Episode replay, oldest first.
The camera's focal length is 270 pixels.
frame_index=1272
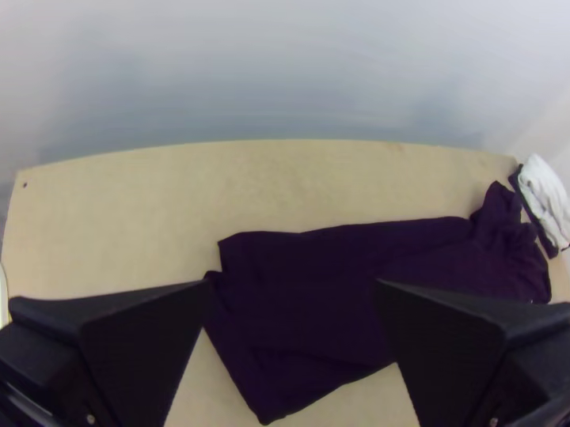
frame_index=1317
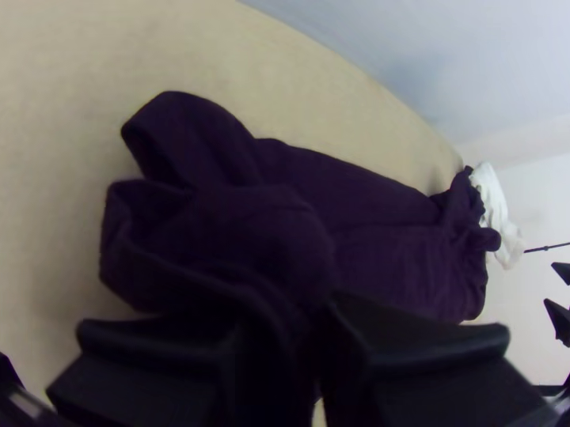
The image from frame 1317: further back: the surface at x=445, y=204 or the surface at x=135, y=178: the surface at x=445, y=204
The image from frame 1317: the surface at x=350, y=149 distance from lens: 9.8in
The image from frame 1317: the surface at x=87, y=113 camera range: 4.0in
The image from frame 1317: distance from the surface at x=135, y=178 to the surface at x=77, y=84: 2.5in
